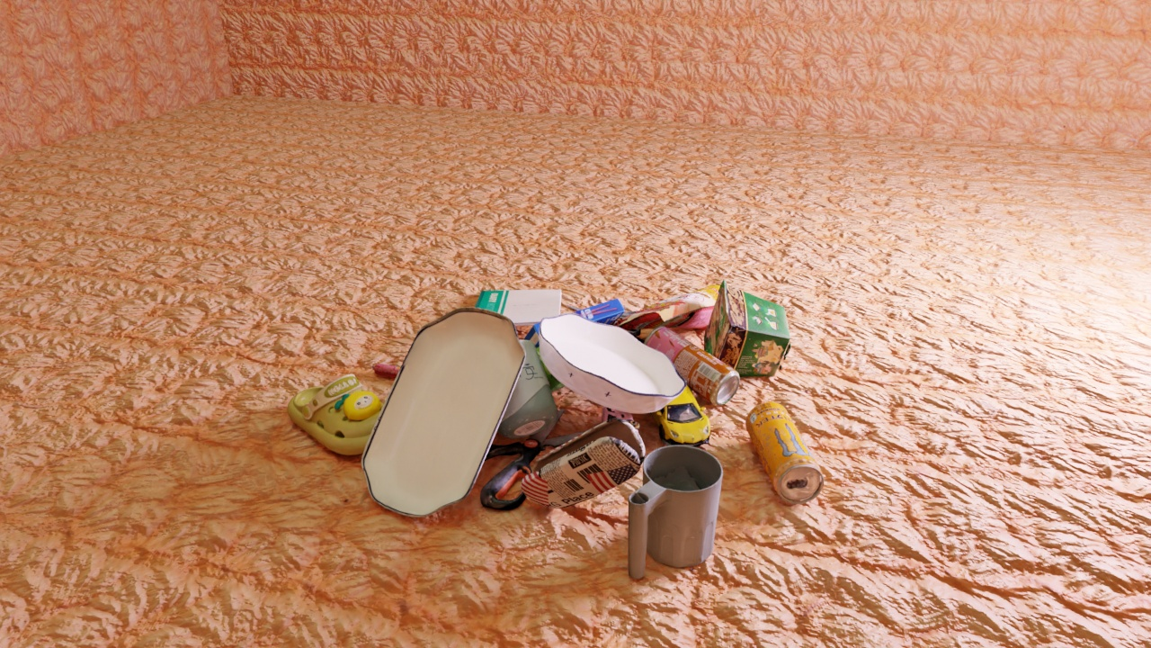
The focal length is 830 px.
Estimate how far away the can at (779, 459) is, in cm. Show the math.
Edge pixels: (756, 405), (808, 501)
Real size ≈ 13.4 cm
Size in the image = √((808 − 756)² + (501 − 405)²) = 109 px
Depth = focal length × real size / size in the image = 830 × 13.4 / 109 = 102.0 cm
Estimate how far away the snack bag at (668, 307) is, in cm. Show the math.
Edge pixels: (615, 324), (718, 290)
Real size ≈ 17.4 cm
Size in the image = √((718 − 615)² + (324 − 290)²) = 108 px
Depth = focal length × real size / size in the image = 830 × 17.4 / 108 = 133.7 cm
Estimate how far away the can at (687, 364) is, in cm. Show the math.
Edge pixels: (639, 335), (735, 394)
Real size ≈ 16.3 cm
Size in the image = √((735 − 639)² + (394 − 335)²) = 113 px
Depth = focal length × real size / size in the image = 830 × 16.3 / 113 = 119.7 cm
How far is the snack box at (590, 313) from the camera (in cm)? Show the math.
Edge pixels: (524, 337), (623, 308)
Real size ≈ 16.0 cm
Size in the image = √((623 − 524)² + (337 − 308)²) = 103 px
Depth = focal length × real size / size in the image = 830 × 16.0 / 103 = 128.9 cm
